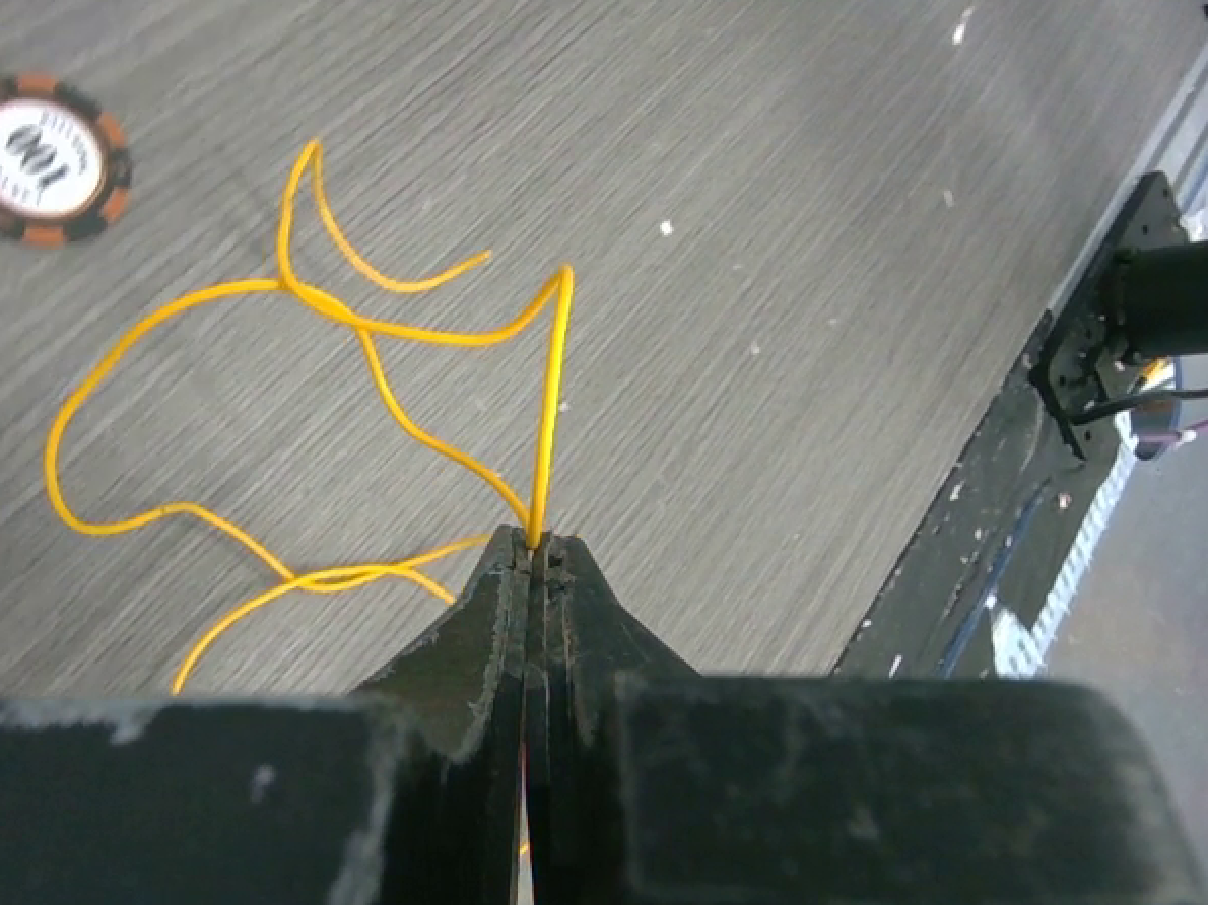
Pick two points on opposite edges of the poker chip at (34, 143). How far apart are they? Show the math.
Real size ≈ 4.0 cm
Edges: (34, 76), (34, 244)
Size in the image = 244 - 76 = 168 px
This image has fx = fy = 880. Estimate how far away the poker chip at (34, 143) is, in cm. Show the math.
Distance from the camera = focal length × real size / size in the image = 880 × 4.0 / 168 = 21.0 cm
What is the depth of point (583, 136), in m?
0.302
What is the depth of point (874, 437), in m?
0.389
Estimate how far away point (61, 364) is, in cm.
21.2
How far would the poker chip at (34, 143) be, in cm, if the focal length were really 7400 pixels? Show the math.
Distance from the camera = focal length × real size / size in the image = 7400 × 4.0 / 168 = 176.2 cm
